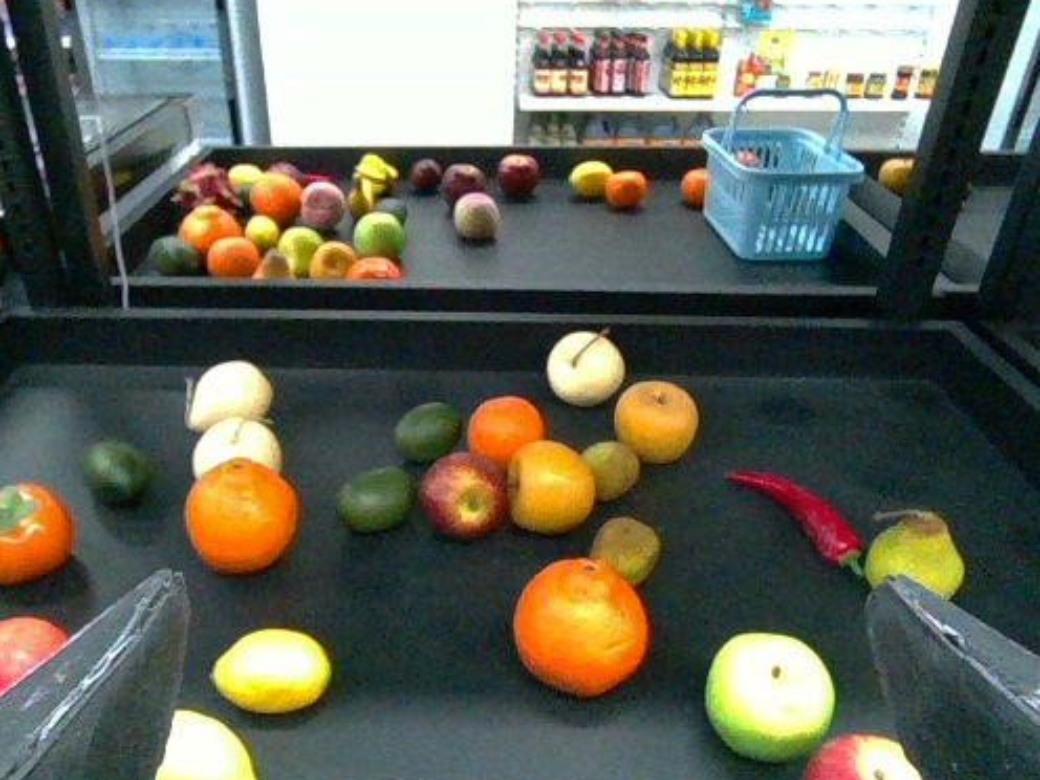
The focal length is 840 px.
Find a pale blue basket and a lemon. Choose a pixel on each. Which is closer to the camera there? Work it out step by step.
Pale blue basket: pixel (776, 208), depth ~ 128.8 cm
Lemon: pixel (273, 669), depth ~ 58.5 cm
Compare the depths: 58.5 < 128.8
Answer: lemon
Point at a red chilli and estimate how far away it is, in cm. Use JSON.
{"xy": [827, 531], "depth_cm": 73.0}
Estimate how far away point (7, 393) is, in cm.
99.0
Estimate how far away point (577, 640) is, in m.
0.57
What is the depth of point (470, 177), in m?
1.59
